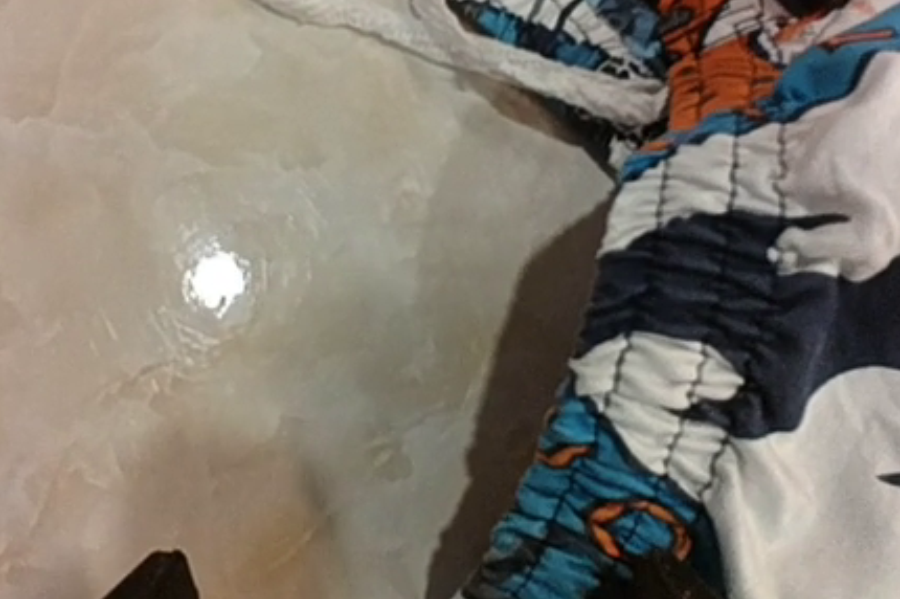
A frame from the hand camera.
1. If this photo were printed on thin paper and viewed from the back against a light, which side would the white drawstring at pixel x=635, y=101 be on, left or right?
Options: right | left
left
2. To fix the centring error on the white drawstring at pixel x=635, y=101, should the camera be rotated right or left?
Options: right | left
right
